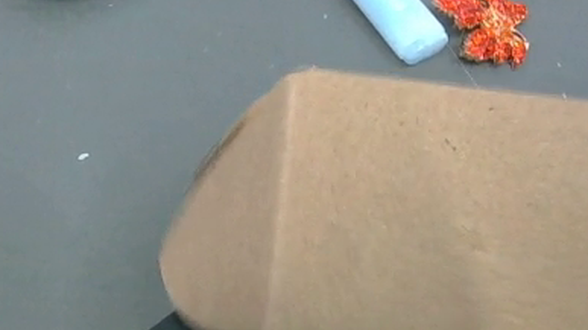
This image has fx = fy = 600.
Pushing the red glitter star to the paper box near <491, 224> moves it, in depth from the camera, closer
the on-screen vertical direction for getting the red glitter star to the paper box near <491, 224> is down
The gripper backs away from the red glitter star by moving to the left.
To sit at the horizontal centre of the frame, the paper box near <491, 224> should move left.
